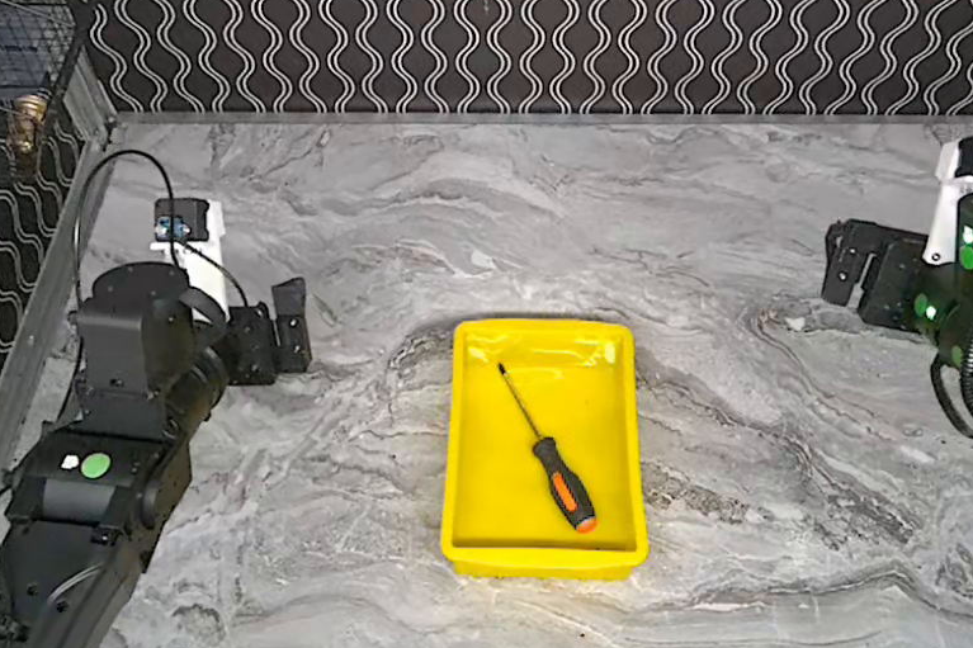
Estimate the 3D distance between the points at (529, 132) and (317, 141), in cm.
27.2
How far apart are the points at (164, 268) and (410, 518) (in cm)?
41.4
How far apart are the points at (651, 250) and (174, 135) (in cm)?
62.1
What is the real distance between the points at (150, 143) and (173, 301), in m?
0.707
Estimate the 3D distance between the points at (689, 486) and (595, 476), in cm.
9.1
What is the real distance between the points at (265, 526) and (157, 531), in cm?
35.6
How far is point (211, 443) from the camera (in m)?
0.950
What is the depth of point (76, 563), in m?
0.494
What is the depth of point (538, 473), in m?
0.923
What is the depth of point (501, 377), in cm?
98.3
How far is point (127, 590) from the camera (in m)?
0.519
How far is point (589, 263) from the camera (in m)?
1.095
